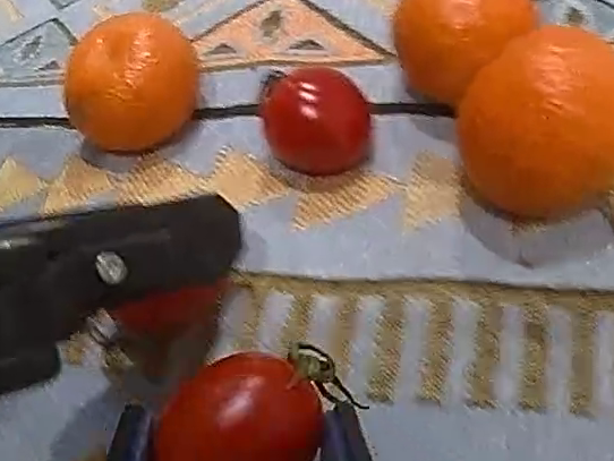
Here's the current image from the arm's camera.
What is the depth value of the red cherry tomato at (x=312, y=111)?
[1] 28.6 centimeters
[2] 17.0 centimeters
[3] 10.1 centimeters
2
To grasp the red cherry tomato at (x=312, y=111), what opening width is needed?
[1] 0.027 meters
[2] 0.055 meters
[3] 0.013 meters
1
